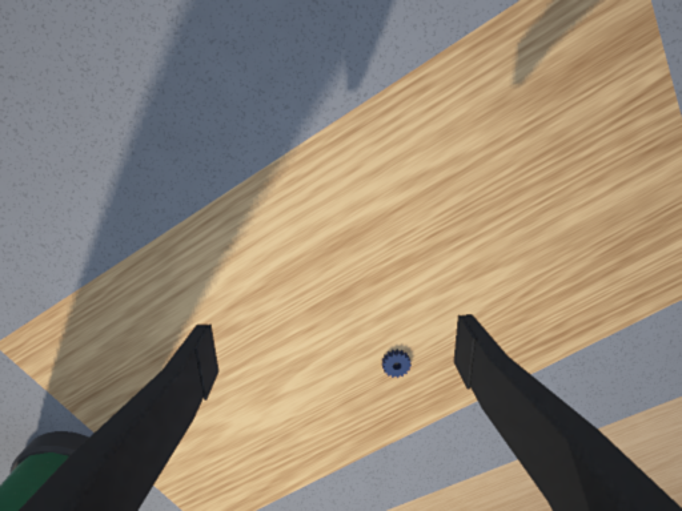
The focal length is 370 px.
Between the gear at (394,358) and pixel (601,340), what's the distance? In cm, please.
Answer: 19.9 cm
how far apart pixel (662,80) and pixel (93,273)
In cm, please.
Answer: 46.9 cm
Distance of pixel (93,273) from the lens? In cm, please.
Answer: 31.2 cm
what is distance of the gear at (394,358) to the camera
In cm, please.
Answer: 34.3 cm
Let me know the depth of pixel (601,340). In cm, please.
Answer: 35.6 cm
